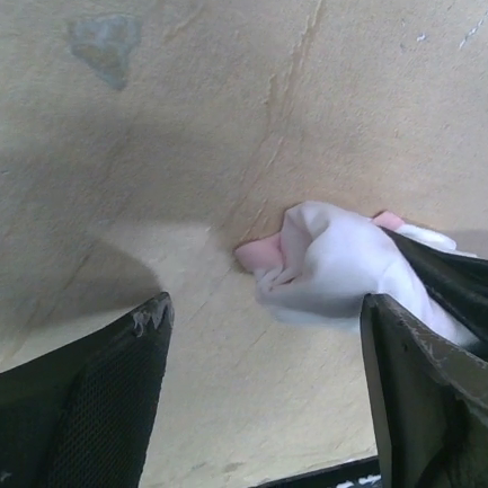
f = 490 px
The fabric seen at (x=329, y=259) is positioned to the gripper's right.
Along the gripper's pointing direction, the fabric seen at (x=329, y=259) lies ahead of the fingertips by 0.6 cm.
